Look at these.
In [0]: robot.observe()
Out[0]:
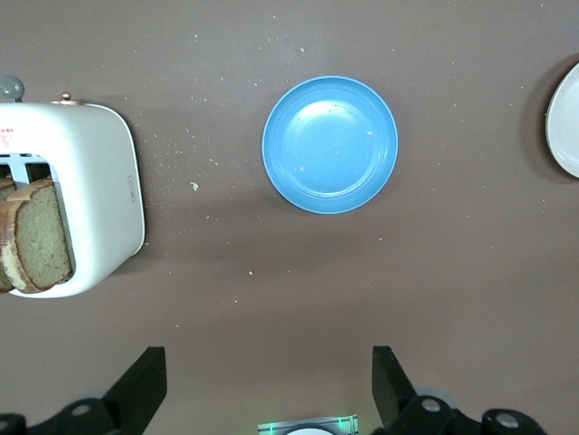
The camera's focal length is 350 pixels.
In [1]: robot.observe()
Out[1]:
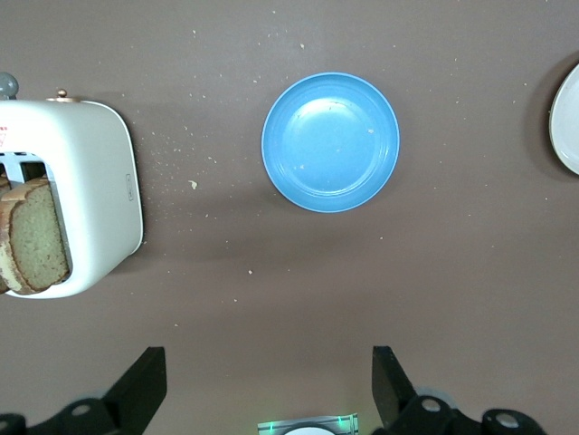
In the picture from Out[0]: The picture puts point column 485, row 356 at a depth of 65 cm.
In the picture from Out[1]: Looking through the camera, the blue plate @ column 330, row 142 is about 52 cm away.
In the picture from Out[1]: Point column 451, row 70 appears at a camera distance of 50 cm.
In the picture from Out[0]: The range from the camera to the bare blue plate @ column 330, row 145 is 53 cm.
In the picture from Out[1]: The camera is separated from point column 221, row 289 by 59 cm.
